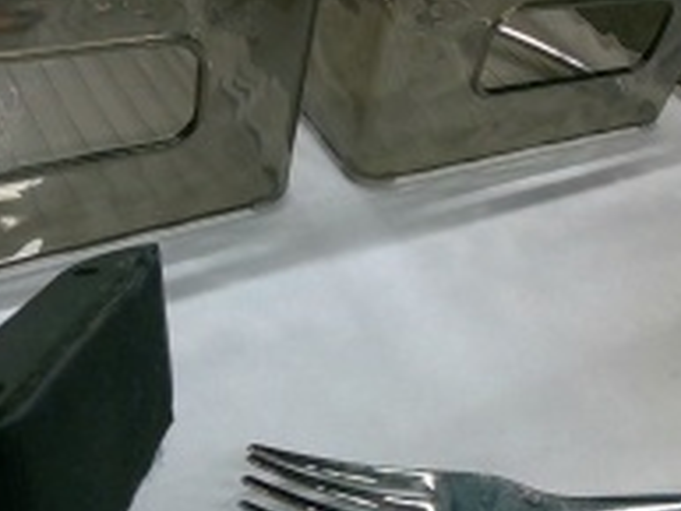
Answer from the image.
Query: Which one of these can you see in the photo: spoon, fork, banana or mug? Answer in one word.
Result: Fork
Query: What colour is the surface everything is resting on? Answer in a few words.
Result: White or pale grey
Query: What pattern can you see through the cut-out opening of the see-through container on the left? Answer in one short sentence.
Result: There is a row of parallel slanted lines.
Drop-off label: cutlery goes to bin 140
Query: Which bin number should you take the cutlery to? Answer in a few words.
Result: Bin 140
Query: From this vantage point, how far off is the fork tines at (344,498)?
Result: ~16.6 cm.
